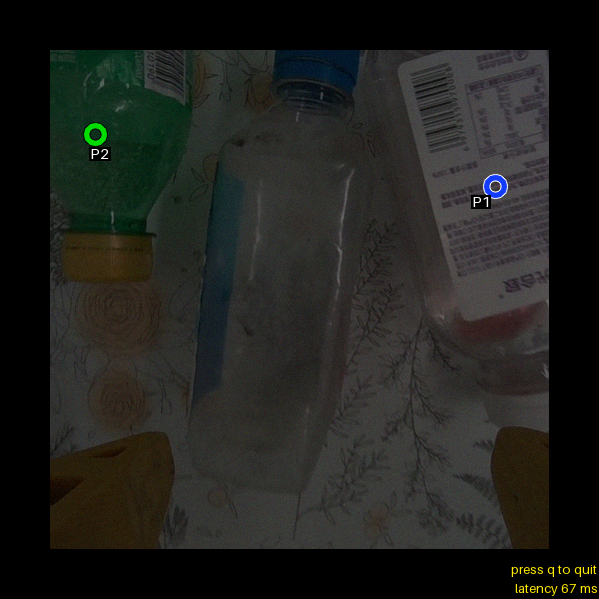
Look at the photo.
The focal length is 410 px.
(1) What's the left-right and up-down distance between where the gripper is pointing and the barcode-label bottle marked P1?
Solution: 0.058 metres right, 0.046 metres up
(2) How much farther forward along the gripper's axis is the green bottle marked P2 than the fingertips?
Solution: 0.066 metres
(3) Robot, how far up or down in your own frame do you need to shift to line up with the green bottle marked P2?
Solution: 0.064 metres up
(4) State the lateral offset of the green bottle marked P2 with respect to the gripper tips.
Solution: 0.074 metres left
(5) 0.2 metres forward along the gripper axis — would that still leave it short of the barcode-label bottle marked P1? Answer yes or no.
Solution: no
